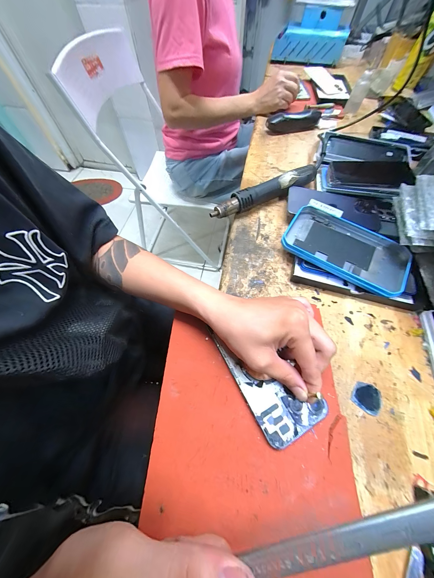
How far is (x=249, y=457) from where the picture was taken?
0.663ft

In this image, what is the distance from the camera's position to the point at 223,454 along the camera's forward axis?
0.202 meters

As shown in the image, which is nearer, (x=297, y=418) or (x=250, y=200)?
(x=297, y=418)

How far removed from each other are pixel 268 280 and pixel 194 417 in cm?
20.6

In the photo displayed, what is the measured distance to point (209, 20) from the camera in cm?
58.6

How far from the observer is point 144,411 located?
36.2cm

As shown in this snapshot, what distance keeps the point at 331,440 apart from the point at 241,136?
3.354 ft

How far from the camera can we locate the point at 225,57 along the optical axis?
533 millimetres

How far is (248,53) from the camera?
1786 millimetres

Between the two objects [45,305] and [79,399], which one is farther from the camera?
[79,399]

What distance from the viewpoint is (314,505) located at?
0.610 ft

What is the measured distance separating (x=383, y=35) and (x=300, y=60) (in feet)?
0.853

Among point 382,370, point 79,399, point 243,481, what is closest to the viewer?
point 243,481

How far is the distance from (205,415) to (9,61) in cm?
246.2

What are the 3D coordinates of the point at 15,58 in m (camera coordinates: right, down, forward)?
(-1.349, -1.547, 1.343)

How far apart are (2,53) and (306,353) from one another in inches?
98.12

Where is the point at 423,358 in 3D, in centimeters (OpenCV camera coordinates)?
(26.0, 8.8, 25.2)

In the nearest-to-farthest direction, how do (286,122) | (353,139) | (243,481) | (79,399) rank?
1. (243,481)
2. (79,399)
3. (353,139)
4. (286,122)

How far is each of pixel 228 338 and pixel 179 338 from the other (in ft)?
0.288

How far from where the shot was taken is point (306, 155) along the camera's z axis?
477 mm

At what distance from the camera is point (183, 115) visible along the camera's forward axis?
1.776ft

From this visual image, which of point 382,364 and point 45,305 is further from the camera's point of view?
point 382,364

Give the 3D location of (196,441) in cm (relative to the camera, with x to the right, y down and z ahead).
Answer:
(-2.1, 15.7, 20.7)
